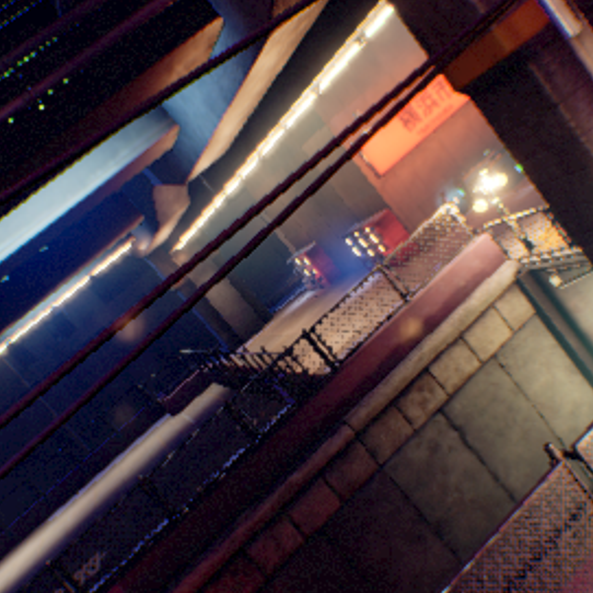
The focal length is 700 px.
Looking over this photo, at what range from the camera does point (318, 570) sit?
51.9 ft

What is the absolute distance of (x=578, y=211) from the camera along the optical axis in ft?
28.5

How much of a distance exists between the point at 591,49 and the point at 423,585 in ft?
46.2

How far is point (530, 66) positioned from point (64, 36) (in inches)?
258

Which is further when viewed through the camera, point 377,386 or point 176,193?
point 176,193

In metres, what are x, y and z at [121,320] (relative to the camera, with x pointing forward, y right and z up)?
(2.67, -0.67, -0.10)

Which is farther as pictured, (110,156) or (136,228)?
(136,228)

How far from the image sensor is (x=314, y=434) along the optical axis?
1620 cm

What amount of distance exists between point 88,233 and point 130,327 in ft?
71.2

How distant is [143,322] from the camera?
157 feet

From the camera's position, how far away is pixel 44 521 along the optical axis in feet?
112

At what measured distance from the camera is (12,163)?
9957 millimetres

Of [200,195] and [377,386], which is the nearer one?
[377,386]

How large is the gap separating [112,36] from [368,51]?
1765 cm

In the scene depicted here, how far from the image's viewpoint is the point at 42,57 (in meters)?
10.2

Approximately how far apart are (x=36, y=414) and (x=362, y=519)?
3411 centimetres

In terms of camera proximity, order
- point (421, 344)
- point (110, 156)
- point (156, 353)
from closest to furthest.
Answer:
point (110, 156) < point (421, 344) < point (156, 353)

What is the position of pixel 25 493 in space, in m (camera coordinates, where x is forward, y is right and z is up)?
(44.27, -17.45, -12.74)

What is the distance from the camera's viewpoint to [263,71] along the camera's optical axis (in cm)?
1236

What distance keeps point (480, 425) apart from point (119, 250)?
795 inches

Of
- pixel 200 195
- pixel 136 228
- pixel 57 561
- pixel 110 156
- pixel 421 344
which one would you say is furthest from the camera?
pixel 136 228

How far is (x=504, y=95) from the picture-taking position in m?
8.33

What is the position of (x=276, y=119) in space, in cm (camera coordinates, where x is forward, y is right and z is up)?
(1552, -44, 384)
